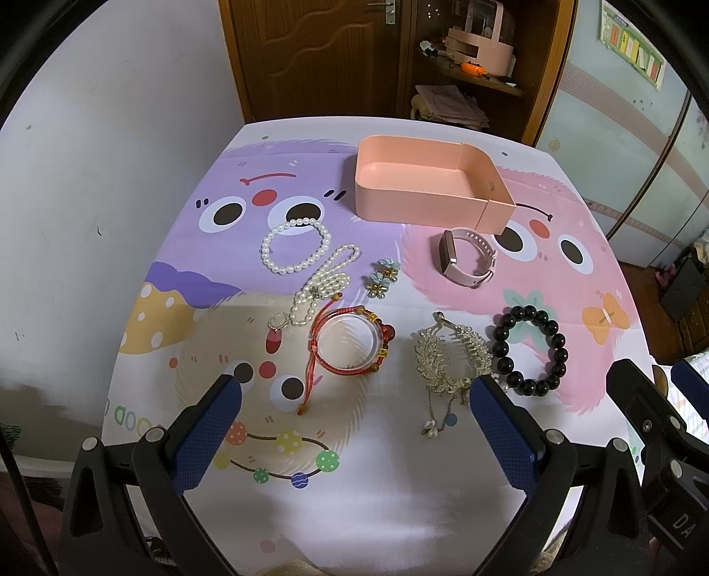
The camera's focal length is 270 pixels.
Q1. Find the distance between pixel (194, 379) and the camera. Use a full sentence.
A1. The range from the camera to pixel (194, 379) is 20.4 centimetres.

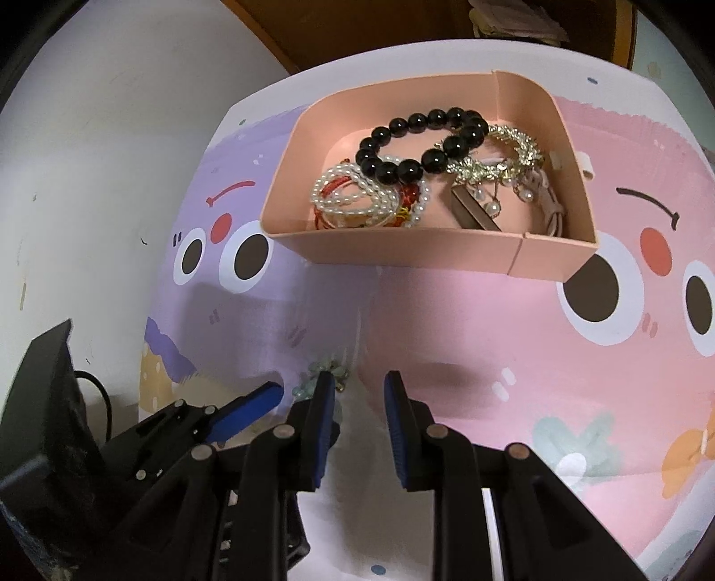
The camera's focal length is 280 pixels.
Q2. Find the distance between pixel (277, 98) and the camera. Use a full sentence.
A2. The range from the camera to pixel (277, 98) is 26.9 centimetres.

